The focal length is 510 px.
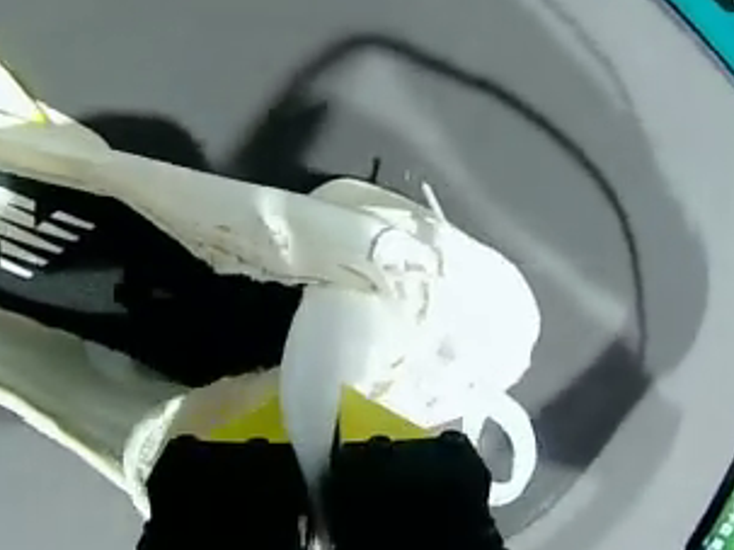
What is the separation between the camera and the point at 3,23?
14.9 cm

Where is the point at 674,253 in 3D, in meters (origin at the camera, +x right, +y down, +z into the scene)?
(0.248, -0.009, 0.361)

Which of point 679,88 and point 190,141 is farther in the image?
point 679,88

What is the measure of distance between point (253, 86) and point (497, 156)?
13.4 cm

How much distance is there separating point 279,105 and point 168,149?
51mm

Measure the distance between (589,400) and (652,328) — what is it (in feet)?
0.270

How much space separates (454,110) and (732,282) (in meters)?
0.394

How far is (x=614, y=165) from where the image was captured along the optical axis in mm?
305

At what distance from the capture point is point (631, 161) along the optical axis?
12.28 inches

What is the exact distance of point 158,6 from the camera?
0.576 feet

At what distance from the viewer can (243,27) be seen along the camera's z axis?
7.59 inches

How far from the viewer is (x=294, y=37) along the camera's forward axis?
20.3 centimetres

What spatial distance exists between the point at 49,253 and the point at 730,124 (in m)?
0.510

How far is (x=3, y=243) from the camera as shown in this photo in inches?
5.51

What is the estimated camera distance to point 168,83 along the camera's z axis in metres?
0.186

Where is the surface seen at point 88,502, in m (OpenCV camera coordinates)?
(-0.137, 0.123, 0.217)

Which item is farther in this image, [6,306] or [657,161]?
[657,161]

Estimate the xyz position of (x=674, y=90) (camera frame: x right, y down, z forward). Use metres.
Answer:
(0.237, -0.128, 0.321)

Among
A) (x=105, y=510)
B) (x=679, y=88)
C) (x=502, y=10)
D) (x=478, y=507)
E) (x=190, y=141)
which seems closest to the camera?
(x=478, y=507)

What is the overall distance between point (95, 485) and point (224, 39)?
0.221m

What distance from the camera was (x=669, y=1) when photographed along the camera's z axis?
0.973 feet

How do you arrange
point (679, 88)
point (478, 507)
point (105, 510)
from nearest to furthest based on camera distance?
point (478, 507) → point (105, 510) → point (679, 88)

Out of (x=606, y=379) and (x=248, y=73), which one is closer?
(x=248, y=73)
